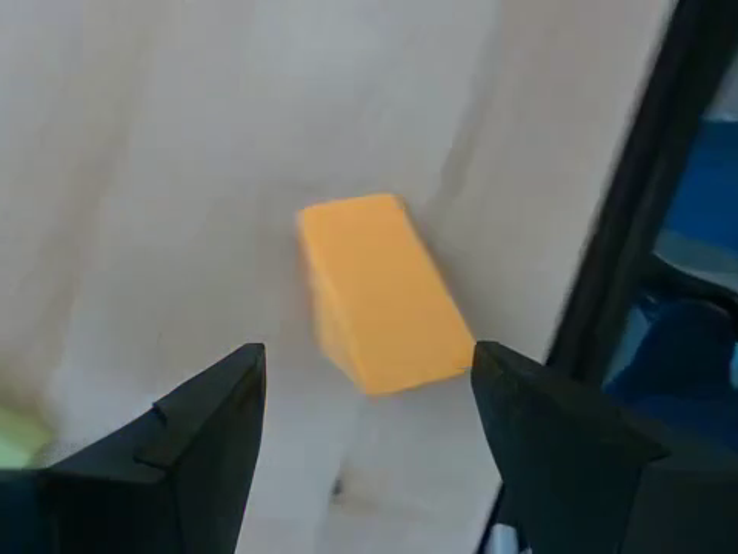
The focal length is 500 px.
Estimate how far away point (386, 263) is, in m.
0.127
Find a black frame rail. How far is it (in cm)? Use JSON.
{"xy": [638, 231], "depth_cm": 15.4}
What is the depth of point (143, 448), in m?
0.062
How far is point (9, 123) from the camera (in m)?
0.132
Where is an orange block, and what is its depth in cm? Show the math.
Position in the image: (383, 293)
Edges: (327, 202), (419, 385)
Size in the image = √((419 − 327)² + (385 − 202)²) = 205 px
True size ≈ 5.4 cm
Depth = focal length × true size / size in the image = 500 × 5.4 / 205 = 13.2 cm
